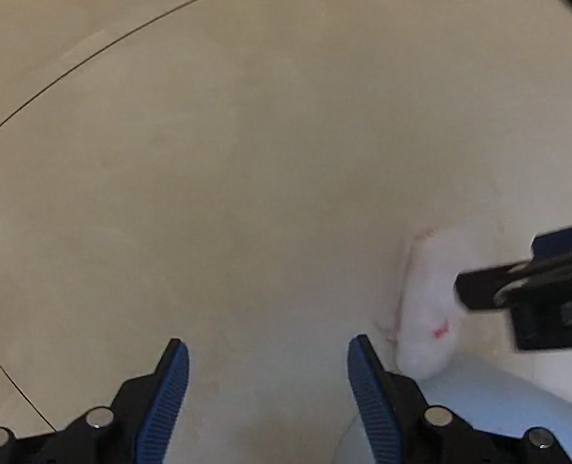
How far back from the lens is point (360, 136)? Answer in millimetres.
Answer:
237 millimetres
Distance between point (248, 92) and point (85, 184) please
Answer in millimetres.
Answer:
114 millimetres
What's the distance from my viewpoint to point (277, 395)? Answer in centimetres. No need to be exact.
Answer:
24 centimetres
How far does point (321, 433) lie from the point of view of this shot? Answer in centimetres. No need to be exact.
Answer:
26 centimetres
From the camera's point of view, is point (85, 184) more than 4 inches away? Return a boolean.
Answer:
true
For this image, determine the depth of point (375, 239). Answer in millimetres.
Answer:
249 millimetres
